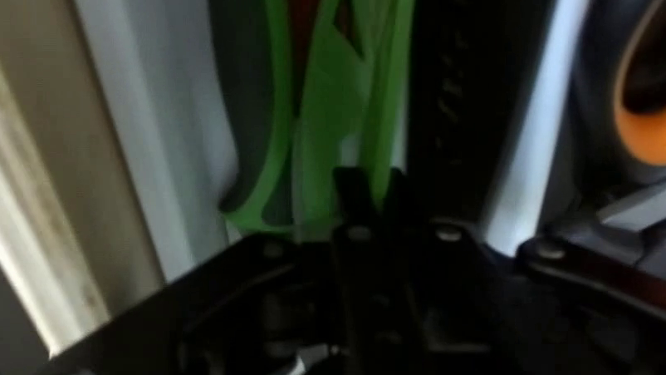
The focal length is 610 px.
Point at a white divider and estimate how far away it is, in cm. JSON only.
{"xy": [556, 46], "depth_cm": 12.9}
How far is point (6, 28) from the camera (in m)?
0.076
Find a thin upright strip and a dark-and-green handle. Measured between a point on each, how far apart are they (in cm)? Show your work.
Thin upright strip: pixel (388, 96), depth ≈ 14.9 cm
Dark-and-green handle: pixel (249, 31), depth ≈ 15.4 cm
Difference across the image ≈ 3.8 cm
Depth difference = 15.4 - 14.9 = 0.5 cm
Distance = sqrt(difference across the image^2 + depth difference^2) = sqrt(3.8^2 + 0.5^2) = 3.8 cm
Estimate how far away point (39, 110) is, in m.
0.085
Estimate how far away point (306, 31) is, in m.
0.156
